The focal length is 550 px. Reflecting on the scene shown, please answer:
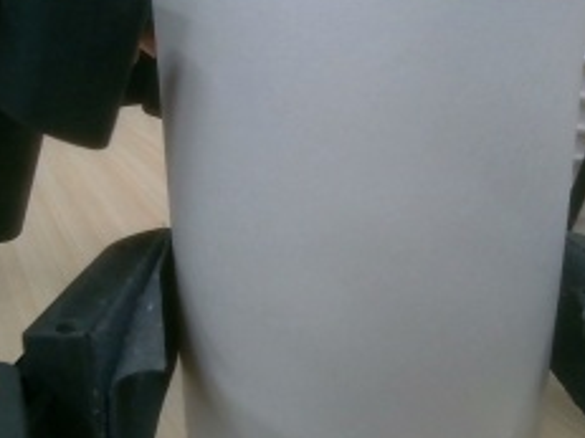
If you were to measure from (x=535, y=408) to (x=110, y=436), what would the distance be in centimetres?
5.9

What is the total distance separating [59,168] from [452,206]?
1.260 ft

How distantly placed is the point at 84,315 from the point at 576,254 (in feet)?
0.227

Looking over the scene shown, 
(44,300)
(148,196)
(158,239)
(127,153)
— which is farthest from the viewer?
(127,153)

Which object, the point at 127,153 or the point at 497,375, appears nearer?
the point at 497,375

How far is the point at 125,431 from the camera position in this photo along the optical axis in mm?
69

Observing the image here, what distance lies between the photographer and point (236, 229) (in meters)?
0.068

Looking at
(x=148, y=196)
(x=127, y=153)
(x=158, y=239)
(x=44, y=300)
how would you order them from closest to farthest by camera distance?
(x=158, y=239), (x=44, y=300), (x=148, y=196), (x=127, y=153)

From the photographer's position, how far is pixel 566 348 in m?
0.082

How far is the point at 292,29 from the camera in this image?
5.9 cm

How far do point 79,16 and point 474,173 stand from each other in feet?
0.169

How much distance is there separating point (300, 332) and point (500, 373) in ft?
0.089

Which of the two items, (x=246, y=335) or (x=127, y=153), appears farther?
(x=127, y=153)

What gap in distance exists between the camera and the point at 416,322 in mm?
65

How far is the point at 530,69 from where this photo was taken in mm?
62

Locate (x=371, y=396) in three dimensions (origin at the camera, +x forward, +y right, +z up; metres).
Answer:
(0.068, 0.010, -0.022)

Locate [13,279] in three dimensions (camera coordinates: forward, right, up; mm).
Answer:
(276, -138, -30)

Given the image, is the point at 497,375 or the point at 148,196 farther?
the point at 148,196

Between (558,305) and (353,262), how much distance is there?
0.133 feet

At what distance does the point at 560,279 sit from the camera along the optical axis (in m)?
0.084

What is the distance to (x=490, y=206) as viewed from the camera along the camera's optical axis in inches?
2.49

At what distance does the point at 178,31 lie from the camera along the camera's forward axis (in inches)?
2.71

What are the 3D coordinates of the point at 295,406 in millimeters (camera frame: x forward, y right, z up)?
(70, 0, -24)
